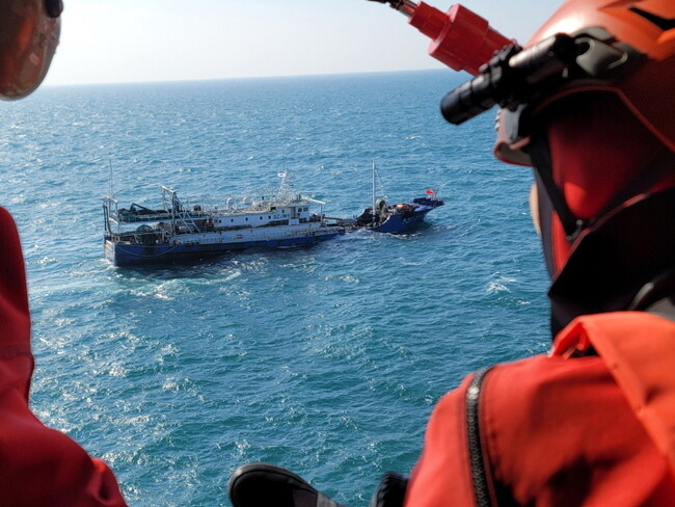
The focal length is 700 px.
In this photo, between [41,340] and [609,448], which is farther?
[41,340]

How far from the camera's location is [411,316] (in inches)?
1812

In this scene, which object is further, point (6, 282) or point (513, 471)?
point (6, 282)

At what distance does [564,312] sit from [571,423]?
0.70 meters

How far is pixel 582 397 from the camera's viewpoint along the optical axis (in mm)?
1425

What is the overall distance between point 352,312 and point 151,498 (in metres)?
21.6

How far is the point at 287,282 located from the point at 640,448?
2031 inches

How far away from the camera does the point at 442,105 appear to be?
7.77 ft

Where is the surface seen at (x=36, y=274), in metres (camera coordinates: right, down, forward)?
(-24.69, 1.75, 57.88)

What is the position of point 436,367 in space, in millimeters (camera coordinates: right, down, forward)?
(5282, 6057, 37531)

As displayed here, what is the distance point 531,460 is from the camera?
56.4 inches

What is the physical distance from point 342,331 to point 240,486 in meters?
41.6

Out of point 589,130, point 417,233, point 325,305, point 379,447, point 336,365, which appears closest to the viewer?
point 589,130

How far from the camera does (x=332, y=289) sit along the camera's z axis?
2024 inches

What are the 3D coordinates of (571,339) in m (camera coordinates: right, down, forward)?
(0.52, 0.19, 1.57)

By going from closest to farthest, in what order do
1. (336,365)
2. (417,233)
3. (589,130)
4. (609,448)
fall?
(609,448)
(589,130)
(336,365)
(417,233)

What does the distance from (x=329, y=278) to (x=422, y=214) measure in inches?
702

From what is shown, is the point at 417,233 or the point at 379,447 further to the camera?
the point at 417,233

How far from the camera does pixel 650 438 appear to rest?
1359 millimetres

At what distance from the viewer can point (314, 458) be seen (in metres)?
30.0

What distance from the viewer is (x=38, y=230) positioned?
249 feet

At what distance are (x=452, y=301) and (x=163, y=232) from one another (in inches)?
997

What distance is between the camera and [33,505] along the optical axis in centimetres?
188
